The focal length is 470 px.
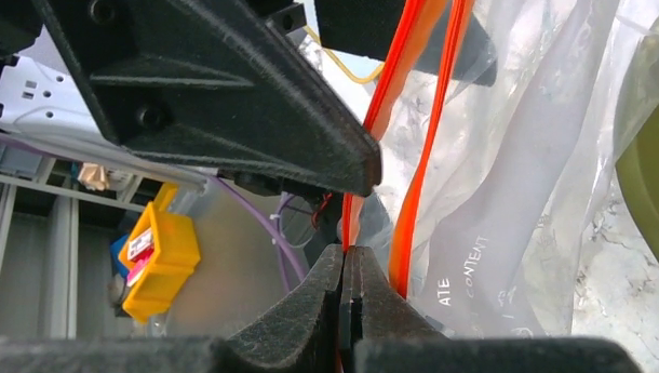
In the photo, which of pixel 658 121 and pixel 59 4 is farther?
pixel 658 121

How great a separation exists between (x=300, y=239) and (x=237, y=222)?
0.176 meters

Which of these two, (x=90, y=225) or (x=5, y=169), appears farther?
(x=90, y=225)

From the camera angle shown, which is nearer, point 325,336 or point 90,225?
point 325,336

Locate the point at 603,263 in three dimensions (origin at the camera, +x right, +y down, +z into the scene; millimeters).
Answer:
(193, 54, 312)

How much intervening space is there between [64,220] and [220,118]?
2.736 metres

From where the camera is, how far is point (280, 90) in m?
0.103

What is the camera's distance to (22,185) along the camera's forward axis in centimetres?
226.9

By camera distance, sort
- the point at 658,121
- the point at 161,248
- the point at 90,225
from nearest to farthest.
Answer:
1. the point at 658,121
2. the point at 161,248
3. the point at 90,225

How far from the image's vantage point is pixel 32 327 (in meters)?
2.178

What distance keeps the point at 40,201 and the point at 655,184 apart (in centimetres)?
291.1

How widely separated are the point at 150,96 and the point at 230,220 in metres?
0.628

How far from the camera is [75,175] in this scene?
8.192 ft

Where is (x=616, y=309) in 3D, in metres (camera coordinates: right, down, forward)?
(0.195, 0.084, 0.299)

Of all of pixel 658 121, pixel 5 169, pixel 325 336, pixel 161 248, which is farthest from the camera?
pixel 5 169

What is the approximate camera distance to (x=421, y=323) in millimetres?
83

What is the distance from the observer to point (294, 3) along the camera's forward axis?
189 millimetres

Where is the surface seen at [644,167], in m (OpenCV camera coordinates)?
(0.115, -0.007, 0.161)

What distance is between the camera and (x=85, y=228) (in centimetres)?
281.2

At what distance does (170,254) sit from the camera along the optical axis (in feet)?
2.516

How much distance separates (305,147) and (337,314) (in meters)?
0.039

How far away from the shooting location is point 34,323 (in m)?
2.193
